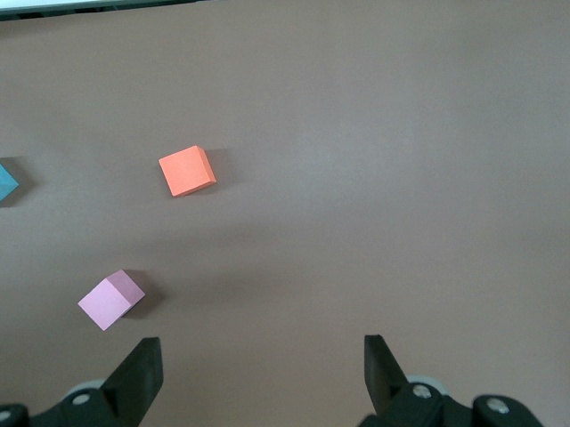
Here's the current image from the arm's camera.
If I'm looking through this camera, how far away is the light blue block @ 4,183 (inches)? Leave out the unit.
21.7
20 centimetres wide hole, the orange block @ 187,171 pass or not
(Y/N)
Y
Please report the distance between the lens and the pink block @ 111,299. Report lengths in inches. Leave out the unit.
20.5
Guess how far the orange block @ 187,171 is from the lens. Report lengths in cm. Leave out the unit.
52.1
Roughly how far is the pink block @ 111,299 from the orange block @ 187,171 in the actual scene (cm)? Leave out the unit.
22.7
